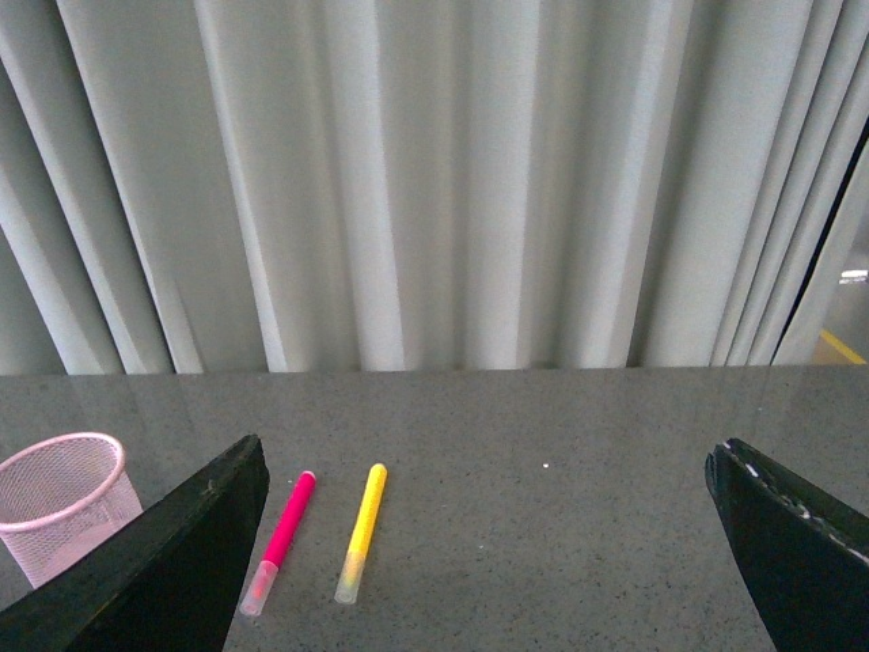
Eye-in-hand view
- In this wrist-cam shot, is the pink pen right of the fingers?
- nope
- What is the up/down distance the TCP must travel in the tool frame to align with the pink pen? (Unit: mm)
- Estimate: 283 millimeters down.
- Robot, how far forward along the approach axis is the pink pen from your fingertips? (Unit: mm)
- That'd be 202 millimeters.
